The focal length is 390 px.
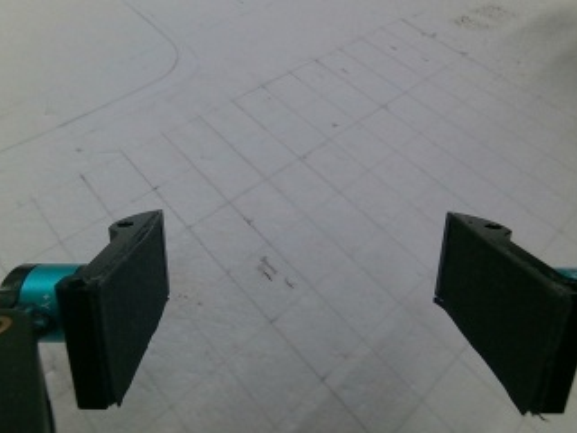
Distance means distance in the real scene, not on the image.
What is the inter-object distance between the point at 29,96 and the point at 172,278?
120mm

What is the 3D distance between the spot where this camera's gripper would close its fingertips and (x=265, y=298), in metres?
0.03

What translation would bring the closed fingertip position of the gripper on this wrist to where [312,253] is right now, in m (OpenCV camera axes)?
(0.006, 0.006, 0.034)

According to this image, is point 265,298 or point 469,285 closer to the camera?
point 469,285

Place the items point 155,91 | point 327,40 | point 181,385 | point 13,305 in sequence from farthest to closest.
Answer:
point 327,40, point 155,91, point 181,385, point 13,305

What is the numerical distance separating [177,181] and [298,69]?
9.8 centimetres

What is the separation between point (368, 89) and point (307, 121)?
0.04 metres

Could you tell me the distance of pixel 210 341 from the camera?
12.4 cm

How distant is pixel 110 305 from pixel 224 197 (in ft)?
0.30

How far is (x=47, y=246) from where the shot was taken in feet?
0.44

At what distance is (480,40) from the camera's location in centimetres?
25.4

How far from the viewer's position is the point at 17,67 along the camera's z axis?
186mm

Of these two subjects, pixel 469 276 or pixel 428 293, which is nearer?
pixel 469 276

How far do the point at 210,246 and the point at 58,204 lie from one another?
61 mm

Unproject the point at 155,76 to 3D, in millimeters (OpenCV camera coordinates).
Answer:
(-67, -71, 194)

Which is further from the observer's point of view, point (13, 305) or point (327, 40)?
point (327, 40)

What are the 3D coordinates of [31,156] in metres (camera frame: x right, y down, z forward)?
(-0.107, -0.025, 0.156)

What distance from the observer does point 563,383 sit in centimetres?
6.8

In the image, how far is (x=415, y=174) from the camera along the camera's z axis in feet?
0.59

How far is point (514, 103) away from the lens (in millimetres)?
219

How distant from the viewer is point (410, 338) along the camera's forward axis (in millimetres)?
135

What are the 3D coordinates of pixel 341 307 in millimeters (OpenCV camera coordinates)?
(18, 32, 138)

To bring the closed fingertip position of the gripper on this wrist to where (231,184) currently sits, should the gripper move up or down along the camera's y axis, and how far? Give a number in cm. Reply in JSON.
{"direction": "up", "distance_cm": 2.1}

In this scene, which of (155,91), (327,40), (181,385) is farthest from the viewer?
(327,40)

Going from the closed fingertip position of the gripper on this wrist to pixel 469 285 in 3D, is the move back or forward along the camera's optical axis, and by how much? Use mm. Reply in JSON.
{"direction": "back", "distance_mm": 25}

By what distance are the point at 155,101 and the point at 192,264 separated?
0.09m

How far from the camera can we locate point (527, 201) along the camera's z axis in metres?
0.18
